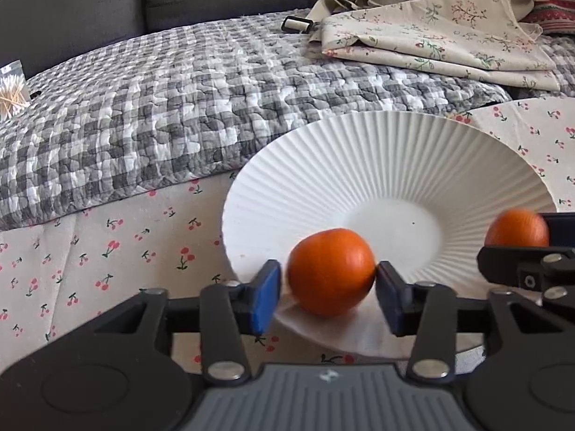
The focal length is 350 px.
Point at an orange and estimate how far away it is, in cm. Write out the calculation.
Location: (331, 267)
Edge pixels: (293, 294), (370, 248)
Apparent size = sqrt((370 - 293)^2 + (294 - 248)^2) = 90 px
True size ≈ 3.6 cm
Distance from the camera = focal length * true size / apparent size = 350 * 3.6 / 90 = 14.0 cm
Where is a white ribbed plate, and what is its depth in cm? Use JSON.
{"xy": [422, 185], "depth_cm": 25.9}
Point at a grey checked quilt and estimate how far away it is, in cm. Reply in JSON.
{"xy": [128, 117], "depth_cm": 29.4}
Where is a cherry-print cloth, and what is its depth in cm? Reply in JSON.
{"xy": [81, 257], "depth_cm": 23.2}
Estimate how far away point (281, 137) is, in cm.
26.8
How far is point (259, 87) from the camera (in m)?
0.329
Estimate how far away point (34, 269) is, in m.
0.218
